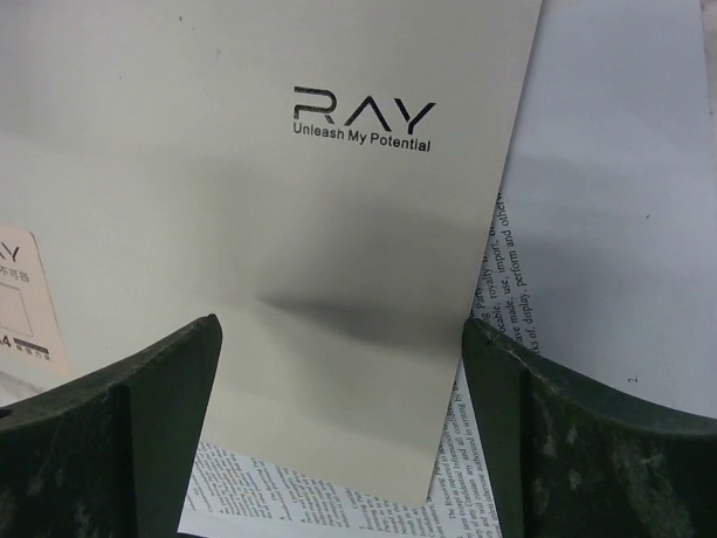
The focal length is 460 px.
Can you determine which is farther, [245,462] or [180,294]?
[245,462]

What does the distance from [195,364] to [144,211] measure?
7.9 cm

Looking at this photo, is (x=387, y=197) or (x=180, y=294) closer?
(x=387, y=197)

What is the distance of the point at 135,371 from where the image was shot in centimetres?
9.8

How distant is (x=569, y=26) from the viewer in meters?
0.11

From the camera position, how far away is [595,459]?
0.217 ft

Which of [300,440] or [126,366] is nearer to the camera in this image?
[126,366]

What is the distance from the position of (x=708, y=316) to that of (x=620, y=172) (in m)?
0.05

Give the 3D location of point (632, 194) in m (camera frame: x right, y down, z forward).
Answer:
(0.071, -0.019, 0.117)

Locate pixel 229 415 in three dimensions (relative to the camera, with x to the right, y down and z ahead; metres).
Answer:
(-0.061, 0.070, 0.218)

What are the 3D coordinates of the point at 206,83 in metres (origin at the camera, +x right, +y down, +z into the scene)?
(-0.049, -0.060, 0.148)

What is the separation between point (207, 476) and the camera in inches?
9.88

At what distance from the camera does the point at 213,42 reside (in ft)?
0.46

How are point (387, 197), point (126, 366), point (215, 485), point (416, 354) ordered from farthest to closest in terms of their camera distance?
point (215, 485) > point (416, 354) > point (387, 197) > point (126, 366)

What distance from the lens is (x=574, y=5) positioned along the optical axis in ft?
0.34

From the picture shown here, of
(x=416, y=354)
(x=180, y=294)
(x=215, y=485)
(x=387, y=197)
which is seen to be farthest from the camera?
(x=215, y=485)

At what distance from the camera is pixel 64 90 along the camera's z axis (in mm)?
168

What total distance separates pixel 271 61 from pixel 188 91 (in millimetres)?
33

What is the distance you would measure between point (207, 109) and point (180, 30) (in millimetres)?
24

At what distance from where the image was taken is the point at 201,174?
163 millimetres

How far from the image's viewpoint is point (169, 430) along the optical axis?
0.11 metres

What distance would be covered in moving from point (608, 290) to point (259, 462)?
18.0 centimetres

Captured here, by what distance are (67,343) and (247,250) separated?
0.13 metres
